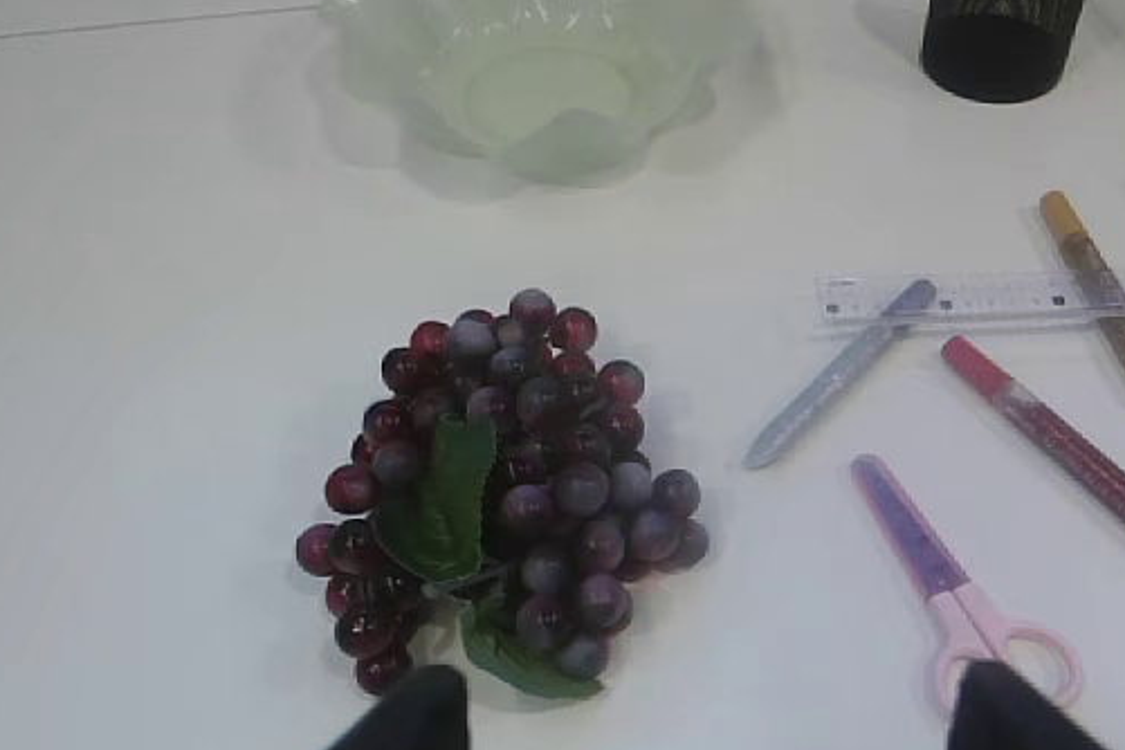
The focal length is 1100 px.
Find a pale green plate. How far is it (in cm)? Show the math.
Location: (542, 48)
Edges: (346, 65), (721, 65)
Size in pixels = 721 − 346 = 375 px
Physical size ≈ 19.8 cm
Depth = focal length × physical size / size in pixels = 1100 × 19.8 / 375 = 58.1 cm
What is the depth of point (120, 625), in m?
0.399
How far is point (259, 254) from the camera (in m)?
0.525
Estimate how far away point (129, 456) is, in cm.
44.8
